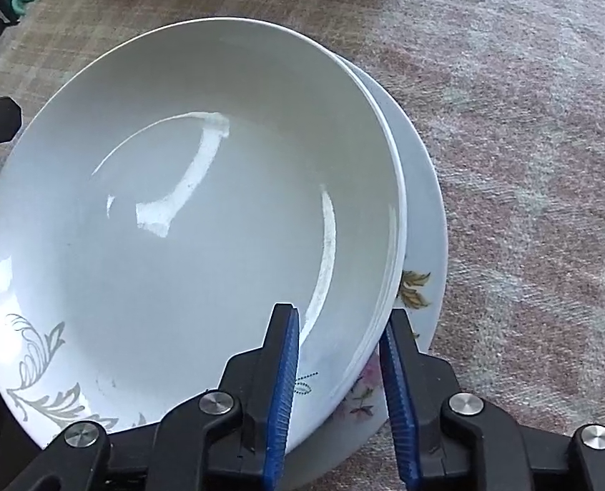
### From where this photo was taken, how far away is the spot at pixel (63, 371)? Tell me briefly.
The spot at pixel (63, 371) appears at a camera distance of 15.4 centimeters.

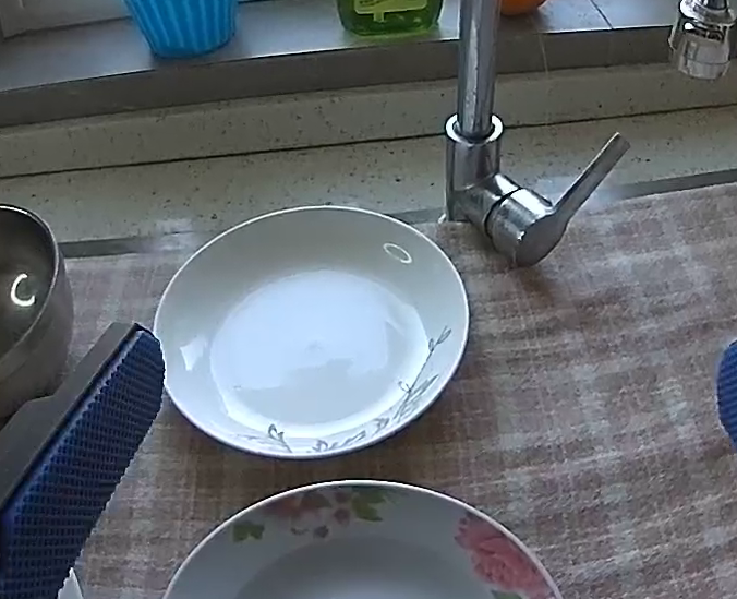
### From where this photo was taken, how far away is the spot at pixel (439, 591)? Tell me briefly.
The spot at pixel (439, 591) appears at a camera distance of 29.6 centimeters.

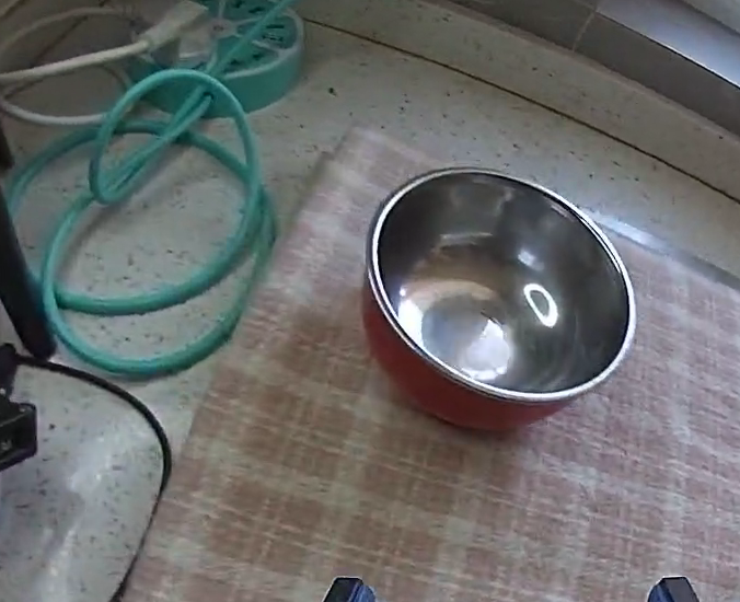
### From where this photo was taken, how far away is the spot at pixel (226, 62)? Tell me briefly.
The spot at pixel (226, 62) appears at a camera distance of 38.0 centimeters.

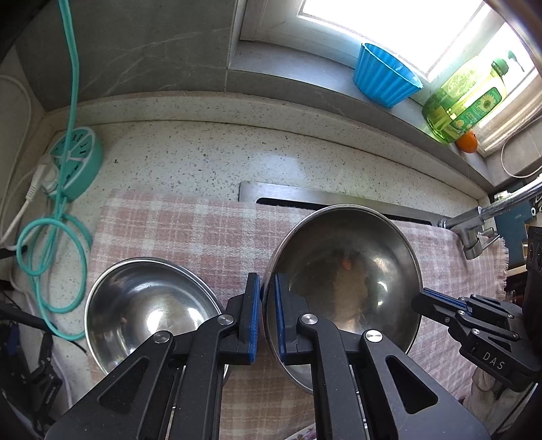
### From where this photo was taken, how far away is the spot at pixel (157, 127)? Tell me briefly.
The spot at pixel (157, 127) appears at a camera distance of 24.9 centimeters.

